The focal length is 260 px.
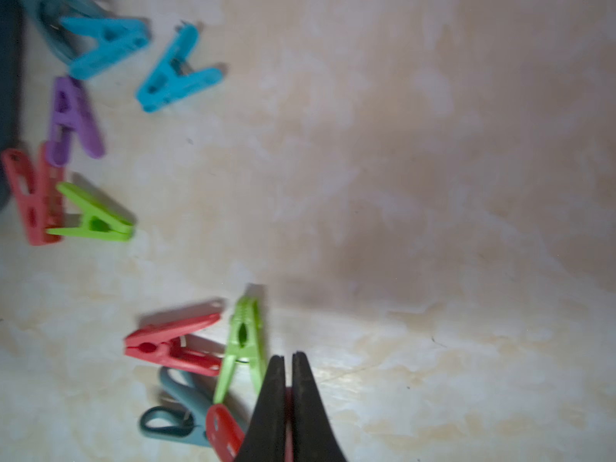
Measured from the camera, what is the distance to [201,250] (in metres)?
0.146

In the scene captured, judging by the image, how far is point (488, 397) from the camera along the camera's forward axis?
0.141 metres

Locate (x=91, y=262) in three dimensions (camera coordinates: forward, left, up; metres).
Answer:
(0.151, 0.133, -0.018)

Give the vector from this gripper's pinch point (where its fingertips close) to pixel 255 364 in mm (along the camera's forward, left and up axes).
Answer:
(43, 23, -18)

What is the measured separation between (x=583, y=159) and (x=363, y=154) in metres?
0.105

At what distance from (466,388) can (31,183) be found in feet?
0.887

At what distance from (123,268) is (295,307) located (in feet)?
0.346

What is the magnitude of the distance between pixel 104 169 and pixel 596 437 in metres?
0.294

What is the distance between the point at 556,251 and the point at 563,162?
0.135 ft

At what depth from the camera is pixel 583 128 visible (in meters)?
0.134

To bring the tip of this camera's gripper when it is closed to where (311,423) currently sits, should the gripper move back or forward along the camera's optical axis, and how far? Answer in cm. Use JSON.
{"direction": "back", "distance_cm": 3.1}

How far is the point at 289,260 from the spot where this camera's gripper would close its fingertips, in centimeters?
5.9

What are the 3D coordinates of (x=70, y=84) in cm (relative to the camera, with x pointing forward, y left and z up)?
(13.8, 13.7, 7.8)

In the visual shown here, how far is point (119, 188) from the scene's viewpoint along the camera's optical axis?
147mm

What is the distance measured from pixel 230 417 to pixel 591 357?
174 millimetres

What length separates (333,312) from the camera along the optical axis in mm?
143

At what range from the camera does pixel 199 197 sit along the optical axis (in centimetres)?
14.5

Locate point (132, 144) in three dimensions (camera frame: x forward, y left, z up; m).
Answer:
(0.146, 0.104, 0.048)

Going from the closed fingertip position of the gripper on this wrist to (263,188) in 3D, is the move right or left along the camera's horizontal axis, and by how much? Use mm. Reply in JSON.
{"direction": "left", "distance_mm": 20}

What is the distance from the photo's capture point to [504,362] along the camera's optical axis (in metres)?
0.140

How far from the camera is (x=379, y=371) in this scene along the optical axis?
0.470 feet

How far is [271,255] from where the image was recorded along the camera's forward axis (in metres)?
0.144
